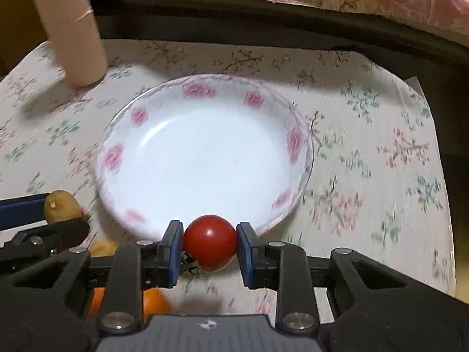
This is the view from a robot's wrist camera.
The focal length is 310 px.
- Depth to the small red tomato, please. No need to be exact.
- 0.13 m
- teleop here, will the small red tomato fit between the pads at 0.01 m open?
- no
